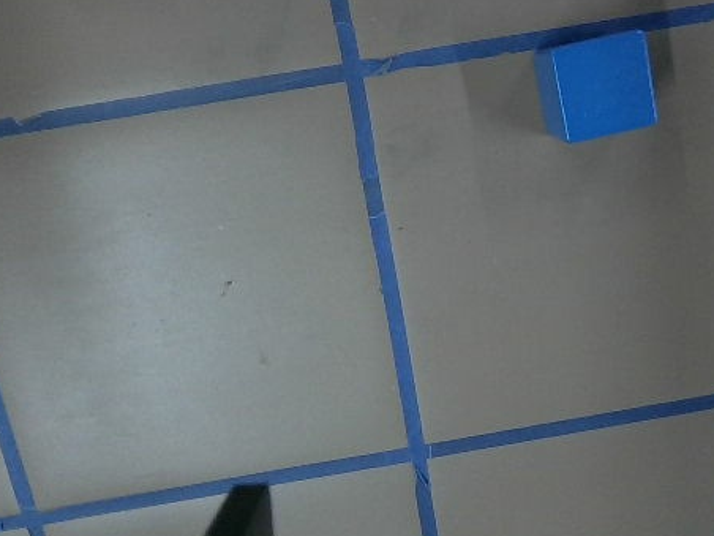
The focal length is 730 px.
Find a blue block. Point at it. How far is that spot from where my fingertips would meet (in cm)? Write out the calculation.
Where the fingertips would meet: pixel (490, 495), depth ≈ 16.0 cm
Blue block: pixel (596, 84), depth ≈ 37.7 cm
Forward = object depth - fingertip depth = 37.7 - 16.0 = 21.7 cm
Right of the fingertips ≈ 7.0 cm
Down from the fingertips ≈ -13.3 cm
Total distance = √(forward² + right² + down²) = √(21.7² + 7.0² + (-13.3)²) = 26.4 cm
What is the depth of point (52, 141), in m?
0.414
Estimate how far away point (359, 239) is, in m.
0.436
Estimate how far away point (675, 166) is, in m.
0.439
